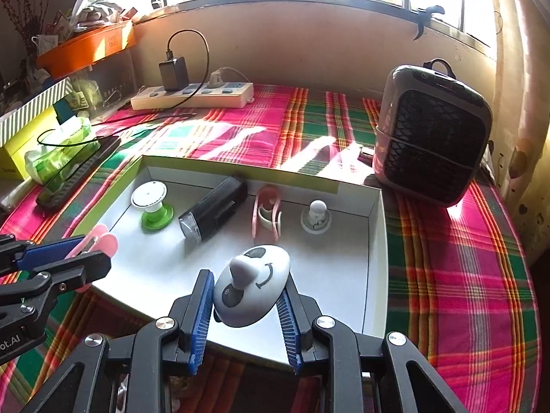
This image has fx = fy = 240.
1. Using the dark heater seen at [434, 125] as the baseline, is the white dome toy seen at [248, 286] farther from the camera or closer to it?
closer
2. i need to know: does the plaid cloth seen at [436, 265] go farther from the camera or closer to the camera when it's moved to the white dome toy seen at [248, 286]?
closer
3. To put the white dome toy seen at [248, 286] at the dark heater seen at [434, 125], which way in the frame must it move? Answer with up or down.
up
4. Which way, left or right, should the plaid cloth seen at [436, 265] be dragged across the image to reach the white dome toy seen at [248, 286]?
left
